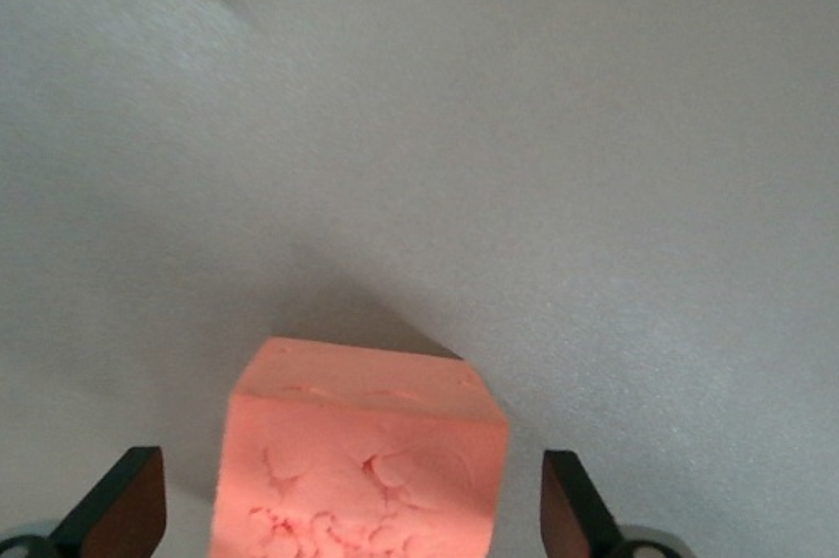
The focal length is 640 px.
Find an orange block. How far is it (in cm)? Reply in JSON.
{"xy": [363, 456], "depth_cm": 14.1}
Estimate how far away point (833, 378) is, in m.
0.21
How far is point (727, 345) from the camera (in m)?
0.20
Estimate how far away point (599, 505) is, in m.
0.12
